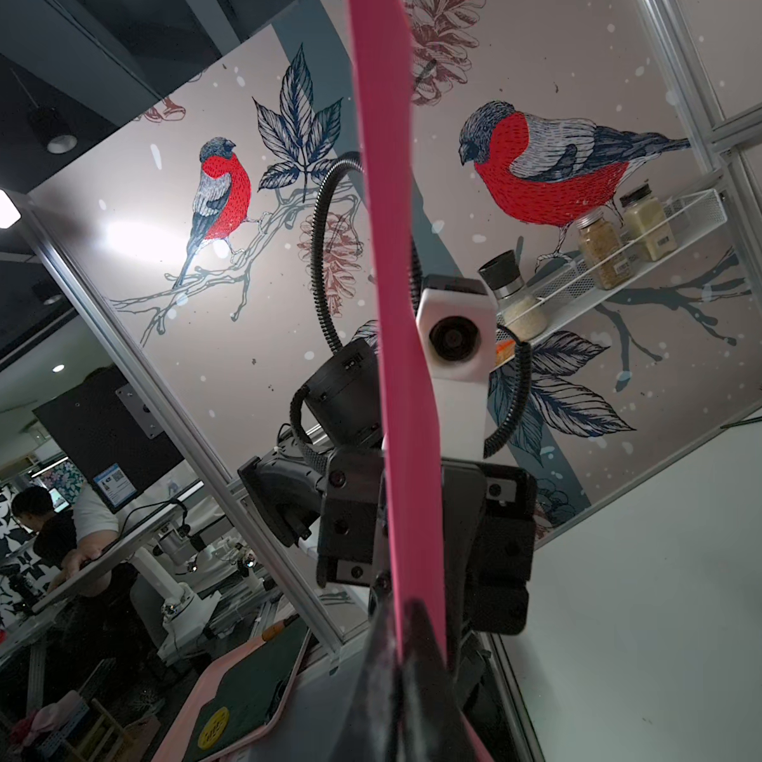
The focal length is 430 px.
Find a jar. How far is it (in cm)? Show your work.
Pixel: (644, 215)
Endpoints: (630, 192), (666, 254)
Size in the image = √((666 - 630)² + (254 - 192)²) = 72 px
Actual size ≈ 10.5 cm
Depth = focal length · actual size / size in the image = 430 · 10.5 / 72 = 62.7 cm
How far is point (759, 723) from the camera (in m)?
0.40
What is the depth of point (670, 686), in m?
0.47
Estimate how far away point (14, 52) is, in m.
2.08
